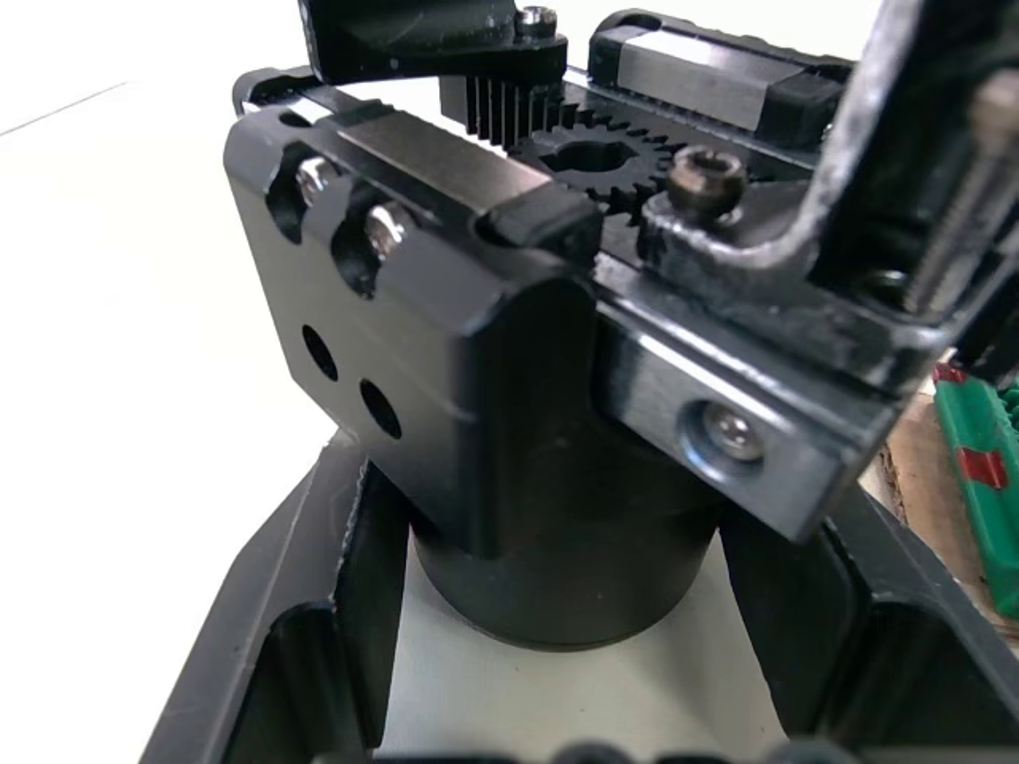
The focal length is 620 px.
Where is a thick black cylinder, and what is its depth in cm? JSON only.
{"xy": [593, 584], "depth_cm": 7.4}
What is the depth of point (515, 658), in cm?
8.8
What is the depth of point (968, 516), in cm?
9.8
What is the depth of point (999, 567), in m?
0.090
